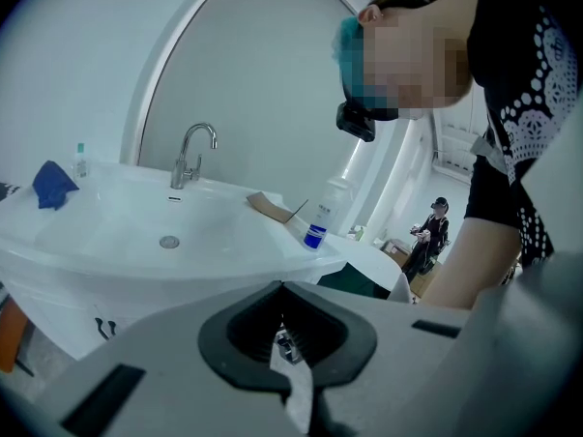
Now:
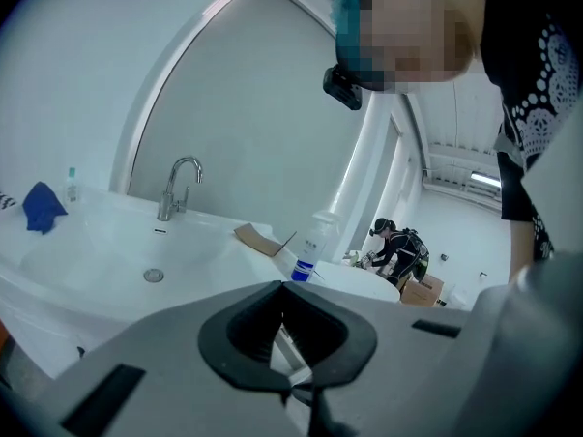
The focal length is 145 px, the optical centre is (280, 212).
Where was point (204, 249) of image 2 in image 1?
[218, 216]
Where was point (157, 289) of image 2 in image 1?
[173, 255]
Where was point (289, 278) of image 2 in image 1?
[302, 243]
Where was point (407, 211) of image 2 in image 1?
[415, 190]
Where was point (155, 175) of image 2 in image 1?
[164, 146]
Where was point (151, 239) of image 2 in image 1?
[165, 207]
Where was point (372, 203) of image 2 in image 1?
[382, 178]
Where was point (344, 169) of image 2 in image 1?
[355, 142]
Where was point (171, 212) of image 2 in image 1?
[185, 180]
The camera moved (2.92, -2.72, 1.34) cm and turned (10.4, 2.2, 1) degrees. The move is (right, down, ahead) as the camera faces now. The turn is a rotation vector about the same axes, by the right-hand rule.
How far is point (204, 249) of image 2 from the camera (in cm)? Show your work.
In image 1: (218, 216)
Lens distortion: too large to triangulate
Estimated depth ≈ 51.2 cm
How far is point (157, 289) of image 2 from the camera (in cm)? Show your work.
In image 1: (173, 255)
Lens distortion: too large to triangulate
Estimated depth ≈ 33.9 cm
